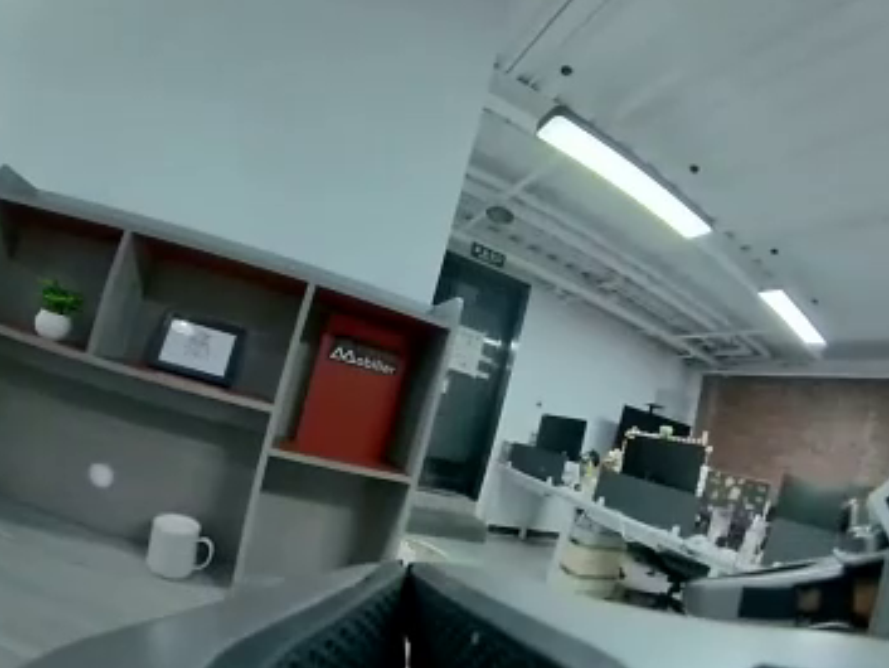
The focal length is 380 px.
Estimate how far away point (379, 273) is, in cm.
77.4
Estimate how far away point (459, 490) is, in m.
3.98
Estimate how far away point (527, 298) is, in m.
3.93
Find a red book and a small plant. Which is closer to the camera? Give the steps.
Red book: pixel (356, 389), depth ≈ 71.0 cm
Small plant: pixel (61, 303), depth ≈ 51.1 cm
Comparison: 51.1 < 71.0
Closer: small plant
